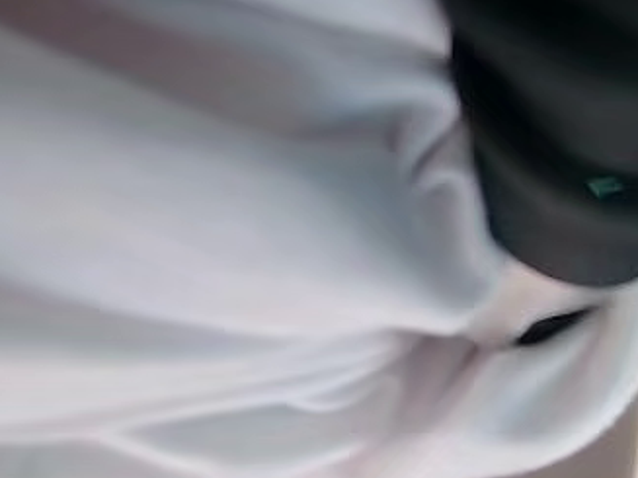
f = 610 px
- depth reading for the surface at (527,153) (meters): 0.082
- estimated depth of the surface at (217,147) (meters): 0.080
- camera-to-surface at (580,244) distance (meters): 0.086
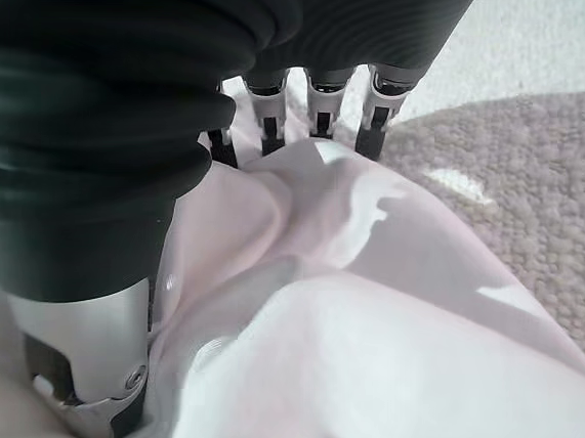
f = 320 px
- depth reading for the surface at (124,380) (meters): 0.072
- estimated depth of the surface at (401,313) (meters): 0.092
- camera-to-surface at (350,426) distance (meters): 0.078
